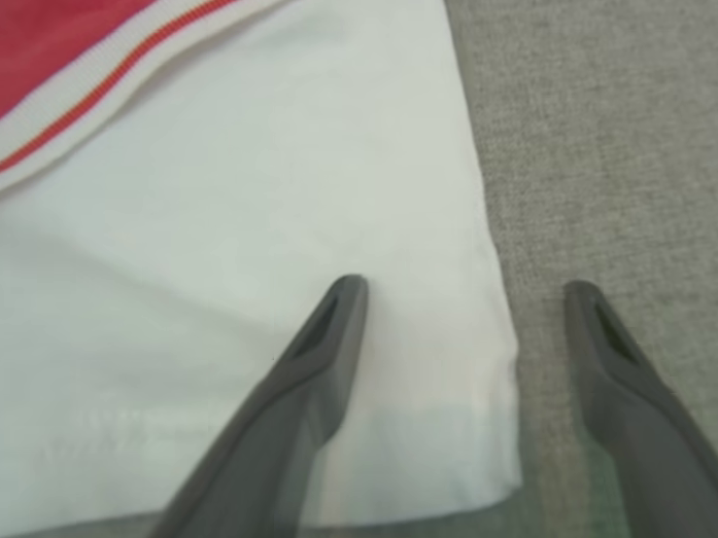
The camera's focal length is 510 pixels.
Along the camera's viewing axis, the white sleeve at pixel 173,290 is 11.0cm out.
The camera sees point 516,214 at a depth of 9.7cm.
In this image, the depth of point 509,387 is roughly 8.8cm.
The camera depth at point 701,291 is 8.4cm.
In camera coordinates, point 612,105 has a depth of 9.8cm.
The camera depth at point 590,490 is 8.1cm.
The 3D distance between the white sleeve at pixel 173,290 and point 374,205 comes to 4.3cm.
The distance between the camera and point 123,300 comes out to 11.1cm.
